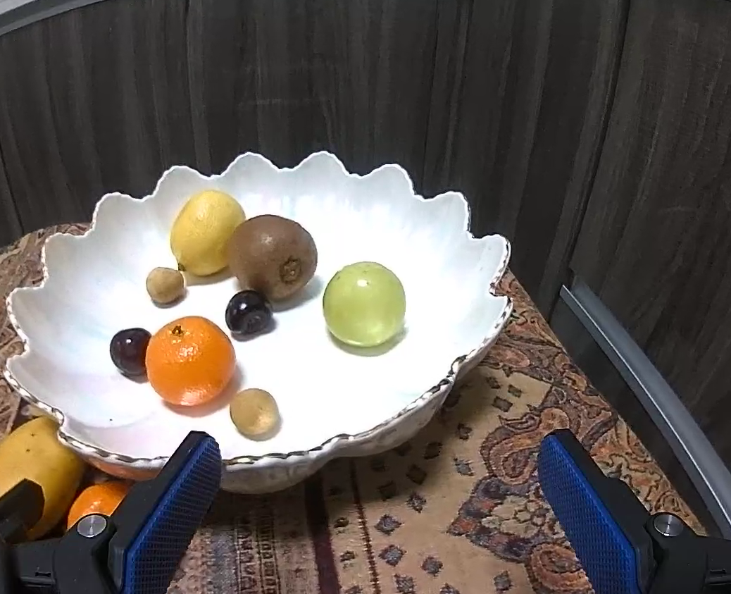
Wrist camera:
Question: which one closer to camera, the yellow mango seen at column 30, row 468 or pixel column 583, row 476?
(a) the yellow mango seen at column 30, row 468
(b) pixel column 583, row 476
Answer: (b)

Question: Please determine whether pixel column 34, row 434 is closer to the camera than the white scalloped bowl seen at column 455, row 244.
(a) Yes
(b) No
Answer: (a)

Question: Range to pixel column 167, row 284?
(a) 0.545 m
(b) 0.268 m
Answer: (b)

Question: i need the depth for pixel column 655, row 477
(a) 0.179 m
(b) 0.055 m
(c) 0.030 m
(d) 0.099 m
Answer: (a)

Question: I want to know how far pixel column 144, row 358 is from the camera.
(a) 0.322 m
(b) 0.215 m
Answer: (b)

